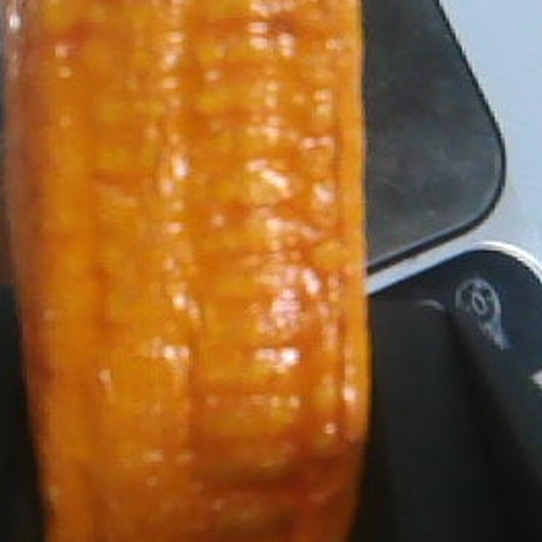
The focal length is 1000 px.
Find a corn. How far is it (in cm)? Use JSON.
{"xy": [179, 1], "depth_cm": 8.8}
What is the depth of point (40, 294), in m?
0.09
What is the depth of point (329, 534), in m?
0.09
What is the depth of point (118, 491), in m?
0.09
